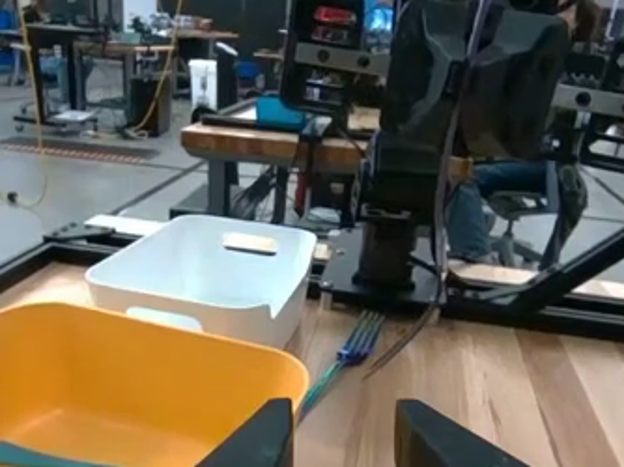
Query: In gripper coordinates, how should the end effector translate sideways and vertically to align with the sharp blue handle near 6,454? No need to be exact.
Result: 19 centimeters to the left / 14 centimeters down
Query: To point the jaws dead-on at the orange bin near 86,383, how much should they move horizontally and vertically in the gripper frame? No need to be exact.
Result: 15 centimeters to the left / 12 centimeters down
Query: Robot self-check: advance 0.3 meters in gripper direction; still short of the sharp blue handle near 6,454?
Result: no
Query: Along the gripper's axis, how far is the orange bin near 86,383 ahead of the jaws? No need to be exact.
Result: roughly 27 centimeters
